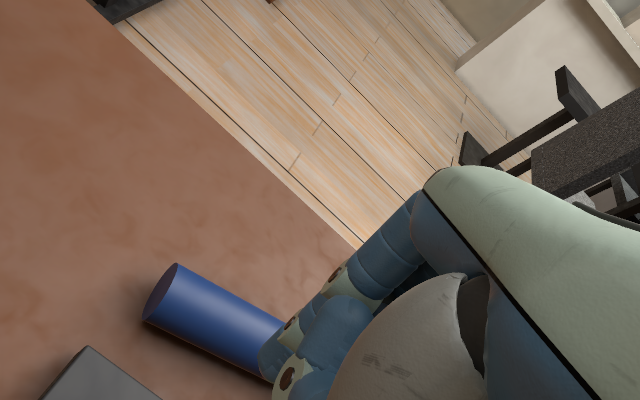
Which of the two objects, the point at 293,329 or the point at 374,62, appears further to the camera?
the point at 374,62

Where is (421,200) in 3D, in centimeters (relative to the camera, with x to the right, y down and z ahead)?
(2.3, 0.0, 11.1)

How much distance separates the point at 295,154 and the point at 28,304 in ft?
5.200

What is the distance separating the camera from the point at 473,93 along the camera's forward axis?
3.543 meters

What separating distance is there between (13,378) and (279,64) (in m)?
1.944

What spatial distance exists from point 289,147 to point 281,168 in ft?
0.416

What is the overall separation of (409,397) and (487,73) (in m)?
3.669

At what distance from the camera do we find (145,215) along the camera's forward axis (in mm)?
416

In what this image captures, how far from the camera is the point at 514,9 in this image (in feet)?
13.105

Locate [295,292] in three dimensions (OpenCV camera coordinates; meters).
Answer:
(-0.024, 0.092, 0.483)

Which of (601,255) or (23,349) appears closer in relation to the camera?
(601,255)

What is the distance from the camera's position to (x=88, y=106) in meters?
0.431

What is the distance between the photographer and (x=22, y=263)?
0.336 meters

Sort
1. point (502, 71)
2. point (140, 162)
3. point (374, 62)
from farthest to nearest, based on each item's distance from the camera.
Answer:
1. point (502, 71)
2. point (374, 62)
3. point (140, 162)

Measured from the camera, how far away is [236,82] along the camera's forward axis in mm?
1868

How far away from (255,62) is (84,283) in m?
1.771

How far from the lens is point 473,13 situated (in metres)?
4.112

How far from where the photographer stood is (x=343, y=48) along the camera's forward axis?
8.445ft

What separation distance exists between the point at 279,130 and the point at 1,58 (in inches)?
59.39

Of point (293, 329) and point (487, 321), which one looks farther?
point (293, 329)

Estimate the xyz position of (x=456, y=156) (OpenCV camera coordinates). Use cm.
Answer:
(79.9, -25.5, 284.1)

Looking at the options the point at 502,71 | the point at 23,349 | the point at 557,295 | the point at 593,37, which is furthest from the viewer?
the point at 502,71

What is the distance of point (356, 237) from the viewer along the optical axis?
1.887 metres
